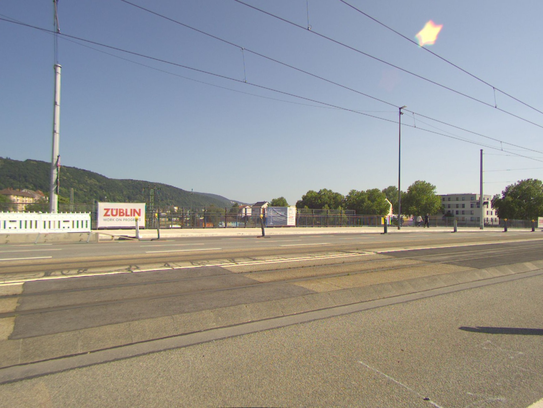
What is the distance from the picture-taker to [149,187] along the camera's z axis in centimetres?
4424

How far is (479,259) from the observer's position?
361 inches

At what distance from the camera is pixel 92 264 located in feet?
24.3

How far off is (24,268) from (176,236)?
1368 centimetres

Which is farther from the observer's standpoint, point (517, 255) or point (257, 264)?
point (517, 255)

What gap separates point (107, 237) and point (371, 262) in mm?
15253

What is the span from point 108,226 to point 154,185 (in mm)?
20827

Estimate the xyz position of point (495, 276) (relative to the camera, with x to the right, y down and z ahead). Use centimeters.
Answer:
(501, 156, 778)

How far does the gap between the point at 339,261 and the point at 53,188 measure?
17919mm

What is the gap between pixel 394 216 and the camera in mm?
42201

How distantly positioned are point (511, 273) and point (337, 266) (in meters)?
4.12

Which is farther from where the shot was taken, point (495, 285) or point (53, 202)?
point (53, 202)

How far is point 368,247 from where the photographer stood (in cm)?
1157

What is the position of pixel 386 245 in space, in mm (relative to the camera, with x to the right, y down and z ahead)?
(4104, 1434, 12192)

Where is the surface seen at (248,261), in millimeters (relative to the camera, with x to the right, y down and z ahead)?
(-536, 1298, 7833)

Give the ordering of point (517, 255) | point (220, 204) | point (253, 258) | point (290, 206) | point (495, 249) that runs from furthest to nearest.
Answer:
point (290, 206)
point (220, 204)
point (495, 249)
point (517, 255)
point (253, 258)

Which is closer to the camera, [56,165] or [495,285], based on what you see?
[495,285]

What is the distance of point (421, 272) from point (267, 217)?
25.1m

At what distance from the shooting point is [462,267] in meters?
7.94

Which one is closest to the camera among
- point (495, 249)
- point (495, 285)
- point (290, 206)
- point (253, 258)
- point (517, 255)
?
point (495, 285)

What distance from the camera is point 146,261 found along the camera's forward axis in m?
7.85

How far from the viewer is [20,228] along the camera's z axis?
15.0m

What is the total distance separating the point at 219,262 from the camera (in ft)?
25.1
